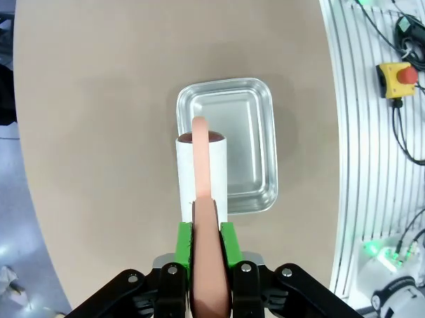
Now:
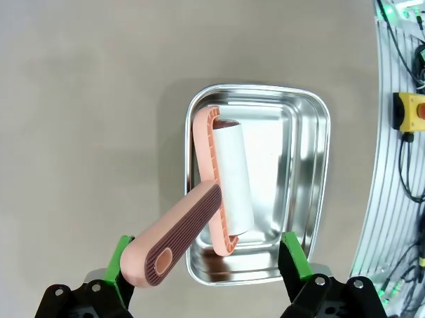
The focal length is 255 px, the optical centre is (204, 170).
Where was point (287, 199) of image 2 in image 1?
[262, 159]
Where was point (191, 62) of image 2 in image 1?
[182, 74]
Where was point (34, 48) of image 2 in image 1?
[81, 78]
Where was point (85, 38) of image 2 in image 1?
[113, 68]
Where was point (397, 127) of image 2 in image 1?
[384, 96]
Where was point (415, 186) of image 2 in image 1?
[417, 150]
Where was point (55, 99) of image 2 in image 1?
[100, 108]
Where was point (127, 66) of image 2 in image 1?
[143, 82]
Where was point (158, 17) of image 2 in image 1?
[157, 48]
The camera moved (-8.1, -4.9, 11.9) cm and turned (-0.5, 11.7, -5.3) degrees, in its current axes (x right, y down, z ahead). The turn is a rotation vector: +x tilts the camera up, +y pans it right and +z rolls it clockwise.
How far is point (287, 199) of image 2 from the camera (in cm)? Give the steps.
Same point in image 1: (262, 159)
Lens distortion: small
Without the rotation = (262, 159) rotated by (0.5, -11.7, 5.3) degrees = (210, 160)
Disparity in x = 210 - 287 = -77 px
Pixels from centre = 210 - 204 = 6 px
Depth = (focal length * move right - pixels from centre * move ahead) / disparity = (255 * (-8.1) - 6 * 11.9) / (-77) = (-2065.5 - 71.4) / (-77) = -2136.9 / (-77) = 27.8 cm
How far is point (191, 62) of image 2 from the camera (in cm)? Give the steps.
Same point in image 1: (182, 74)
Lens distortion: too large to triangulate
Depth by eye: about 23.6 cm
